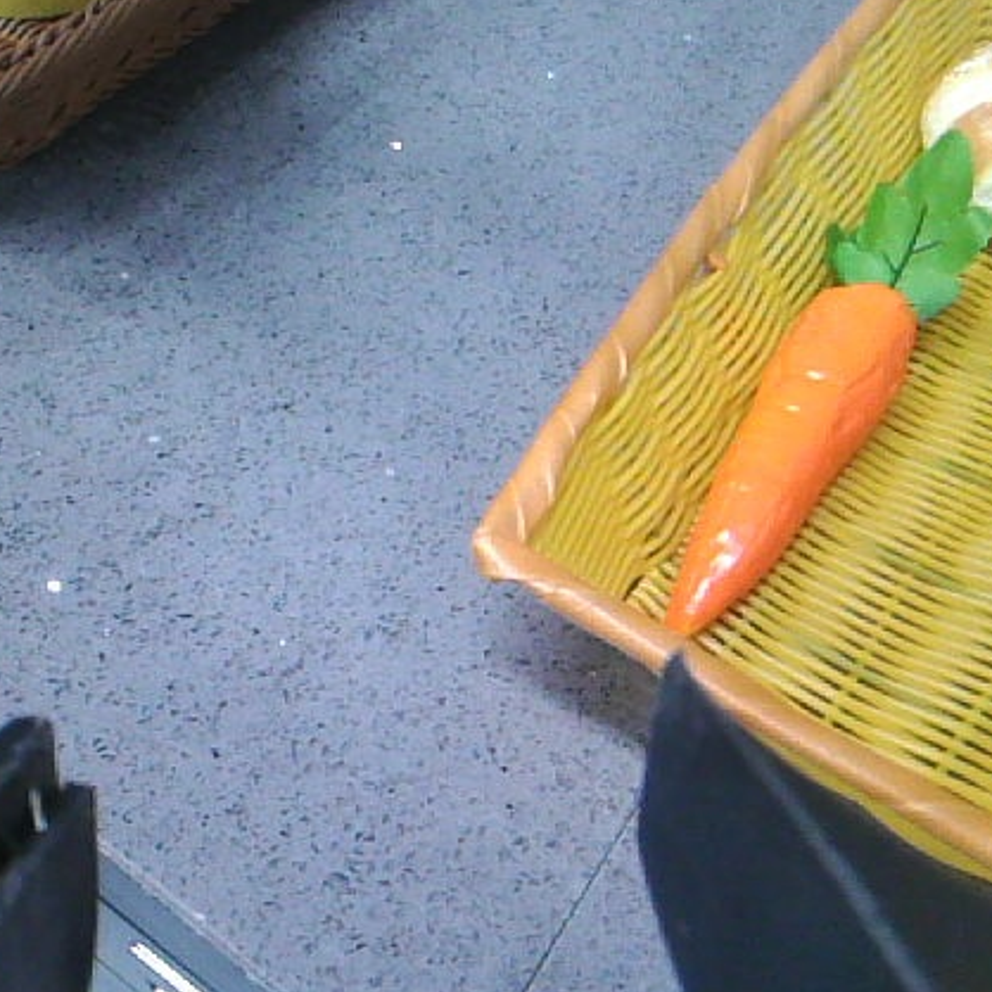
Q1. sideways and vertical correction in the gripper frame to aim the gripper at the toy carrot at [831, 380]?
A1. Right by 14.6cm; down by 2.9cm.

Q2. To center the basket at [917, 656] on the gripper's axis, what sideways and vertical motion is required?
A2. Right by 16.4cm; down by 9.9cm.

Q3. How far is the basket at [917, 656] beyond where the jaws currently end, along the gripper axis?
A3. About 20.5cm.

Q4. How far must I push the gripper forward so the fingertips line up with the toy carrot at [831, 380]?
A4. About 24.9cm.

